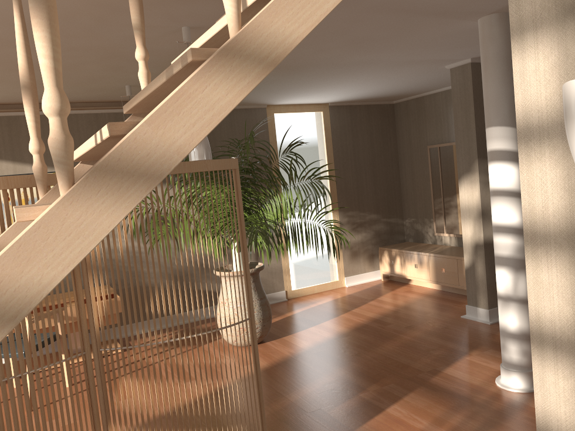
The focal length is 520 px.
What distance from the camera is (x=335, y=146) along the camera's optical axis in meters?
6.76

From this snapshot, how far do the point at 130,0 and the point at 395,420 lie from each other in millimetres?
2676

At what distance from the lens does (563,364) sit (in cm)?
165

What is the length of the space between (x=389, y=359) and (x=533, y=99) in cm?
293

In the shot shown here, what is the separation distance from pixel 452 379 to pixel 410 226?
12.2 ft

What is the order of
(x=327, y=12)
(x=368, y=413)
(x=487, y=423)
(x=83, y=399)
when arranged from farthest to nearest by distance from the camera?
(x=368, y=413) → (x=487, y=423) → (x=83, y=399) → (x=327, y=12)

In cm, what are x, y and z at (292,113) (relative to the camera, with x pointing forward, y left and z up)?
(647, -6, 127)

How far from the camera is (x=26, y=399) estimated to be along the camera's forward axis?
2058 mm

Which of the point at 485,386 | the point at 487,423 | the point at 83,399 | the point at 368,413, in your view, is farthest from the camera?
the point at 485,386

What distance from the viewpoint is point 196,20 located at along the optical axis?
3.01 meters

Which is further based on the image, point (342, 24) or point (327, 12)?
point (342, 24)

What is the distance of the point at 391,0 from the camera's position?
275cm

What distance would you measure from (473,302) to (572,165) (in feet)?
12.0

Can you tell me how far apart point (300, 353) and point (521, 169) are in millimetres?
3156

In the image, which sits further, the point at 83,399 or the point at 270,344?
the point at 270,344

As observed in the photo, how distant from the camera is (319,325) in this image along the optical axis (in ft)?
17.2

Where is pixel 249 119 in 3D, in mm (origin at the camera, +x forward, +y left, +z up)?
(6181, 449, 1136)

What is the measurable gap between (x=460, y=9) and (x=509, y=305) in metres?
1.87

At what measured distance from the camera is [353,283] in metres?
6.92

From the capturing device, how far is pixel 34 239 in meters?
1.04

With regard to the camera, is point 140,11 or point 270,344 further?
point 270,344

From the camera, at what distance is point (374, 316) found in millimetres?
5373

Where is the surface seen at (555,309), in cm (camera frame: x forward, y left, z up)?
(165, -85, -30)
